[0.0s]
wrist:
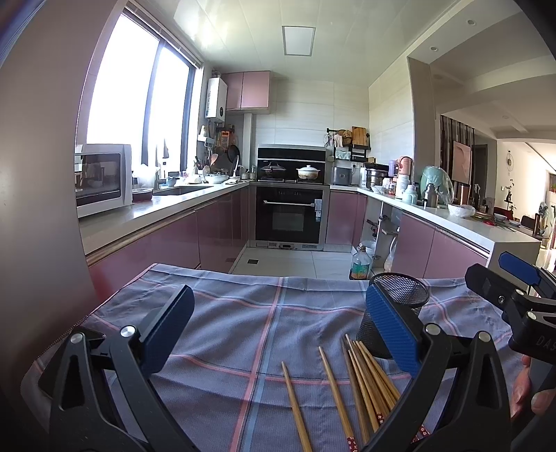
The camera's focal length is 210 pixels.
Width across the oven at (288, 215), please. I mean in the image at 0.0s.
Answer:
The oven at (288, 215) is roughly 0.825 m across.
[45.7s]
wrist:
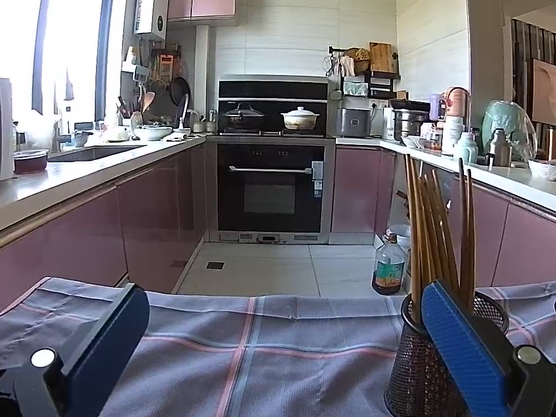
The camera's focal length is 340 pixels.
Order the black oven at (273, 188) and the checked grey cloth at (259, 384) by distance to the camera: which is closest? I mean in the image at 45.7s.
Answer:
Looking at the black oven at (273, 188) and the checked grey cloth at (259, 384), the camera sits closer to the checked grey cloth.
